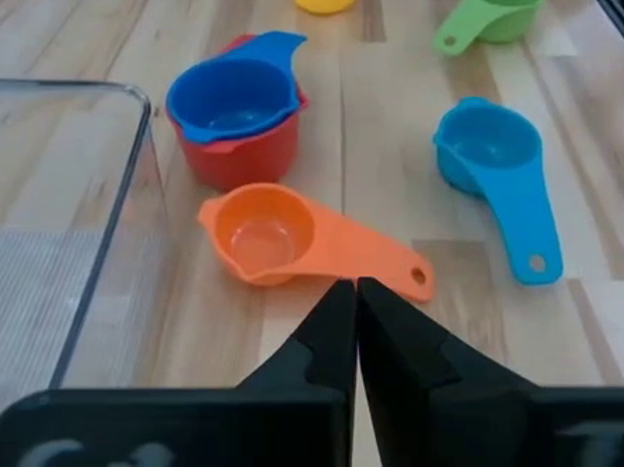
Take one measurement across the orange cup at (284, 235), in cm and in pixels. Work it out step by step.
True span ≈ 11.5 cm
Opposite edges: (206, 228), (410, 248)
Span in the image = √((410 − 206)² + (248 − 228)²) = 205 px
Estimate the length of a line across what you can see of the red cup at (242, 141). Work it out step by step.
True span ≈ 7.2 cm
Opposite edges: (184, 153), (296, 131)
Span in the image = √((296 − 184)² + (153 − 131)²) = 114 px
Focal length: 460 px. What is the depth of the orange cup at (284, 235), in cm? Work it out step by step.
Depth = focal length × true span / span in the image = 460 × 11.5 / 205 = 25.8 cm
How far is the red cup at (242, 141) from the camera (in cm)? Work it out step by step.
Depth = focal length × true span / span in the image = 460 × 7.2 / 114 = 29.1 cm
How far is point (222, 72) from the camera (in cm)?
29.9
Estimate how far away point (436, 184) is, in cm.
31.0
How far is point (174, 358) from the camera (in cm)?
23.4
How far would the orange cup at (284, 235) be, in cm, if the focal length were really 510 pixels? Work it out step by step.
Depth = focal length × true span / span in the image = 510 × 11.5 / 205 = 28.6 cm
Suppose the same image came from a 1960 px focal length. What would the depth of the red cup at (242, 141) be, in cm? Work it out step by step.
Depth = focal length × true span / span in the image = 1960 × 7.2 / 114 = 123.8 cm
